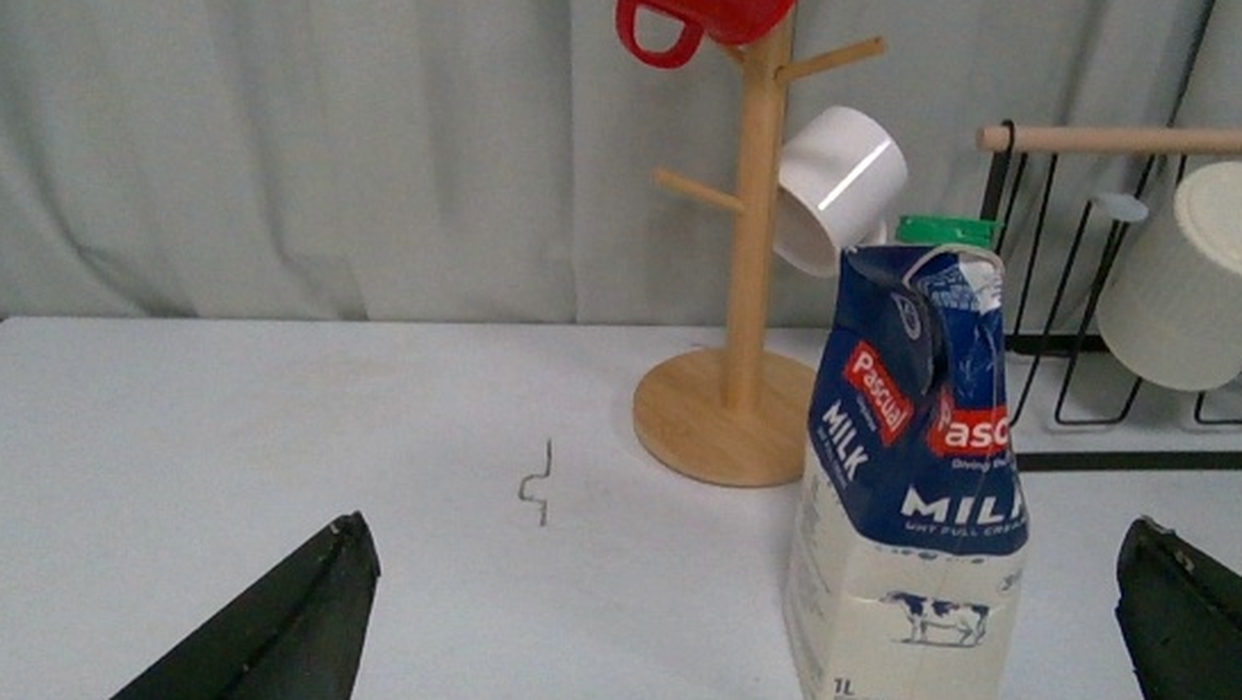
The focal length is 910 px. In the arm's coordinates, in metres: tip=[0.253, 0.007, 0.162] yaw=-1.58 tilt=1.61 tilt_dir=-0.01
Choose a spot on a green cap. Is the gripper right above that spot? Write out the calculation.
Green cap: pixel (917, 229)
Going straight down, the gripper lands: below the picture
Offset right in the picture ~ 0.083 m
Offset up in the picture ~ 0.204 m
Picture right, in the arm's axes = (cos(yaw), sin(yaw)) = (cos(-1.58), sin(-1.58)) = (-0.009, -1.000)
Picture up, in the arm's axes = (-sin(yaw), cos(yaw)) = (1.000, -0.009)
Move = offset right * picture right + offset up * picture up = 0.083 * (-0.009, -1.000) + 0.204 * (1.000, -0.009) = (0.203, -0.085) m
New position = tip + move = (0.253, 0.007) + (0.203, -0.085) = (0.456, -0.078) m
Distance to move = sqrt(0.203**2 + (-0.085)**2) = 0.220 m
Lined up (within 0.02 m)? 0.220 >= 0.02, so no
